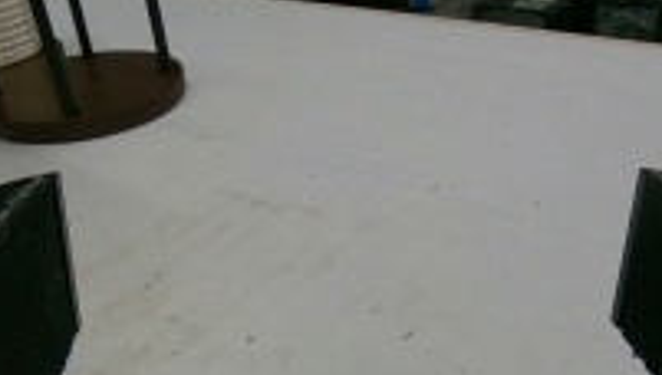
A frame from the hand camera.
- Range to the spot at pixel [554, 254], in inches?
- 9.0 in.
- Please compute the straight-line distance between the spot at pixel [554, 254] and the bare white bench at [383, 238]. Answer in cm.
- 5.5 cm.
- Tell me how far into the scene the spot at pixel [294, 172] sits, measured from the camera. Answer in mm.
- 291 mm.
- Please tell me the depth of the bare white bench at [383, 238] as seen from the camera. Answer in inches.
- 9.6 in.
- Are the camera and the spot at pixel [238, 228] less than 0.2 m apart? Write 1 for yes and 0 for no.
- 0
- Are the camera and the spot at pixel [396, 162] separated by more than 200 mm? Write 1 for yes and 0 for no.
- 1
